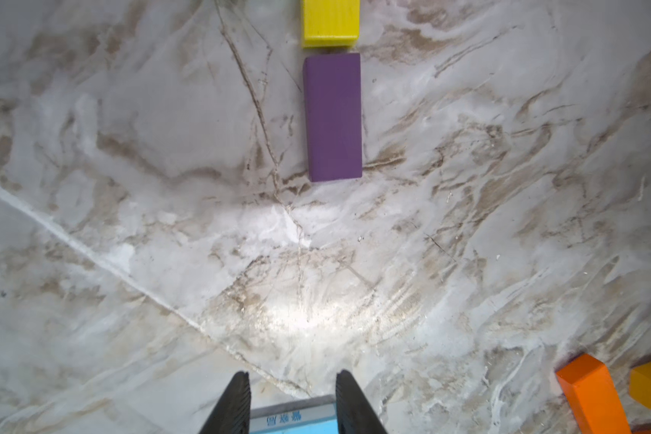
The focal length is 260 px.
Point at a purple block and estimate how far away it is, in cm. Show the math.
Pixel: (331, 70)
Endpoints: (306, 118), (361, 116)
Size in pixels = √((361 − 306)² + (118 − 116)²) = 55 px
Physical size ≈ 3.0 cm
Distance = focal length × physical size ÷ size in pixels = 260 × 3.0 ÷ 55 = 14.2 cm
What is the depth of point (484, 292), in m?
0.190
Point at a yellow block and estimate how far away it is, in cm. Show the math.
Pixel: (331, 18)
Endpoints: (303, 23), (359, 23)
Size in pixels = 359 − 303 = 56 px
Physical size ≈ 2.9 cm
Distance = focal length × physical size ÷ size in pixels = 260 × 2.9 ÷ 56 = 13.5 cm
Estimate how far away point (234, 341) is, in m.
0.181
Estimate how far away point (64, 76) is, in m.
0.137
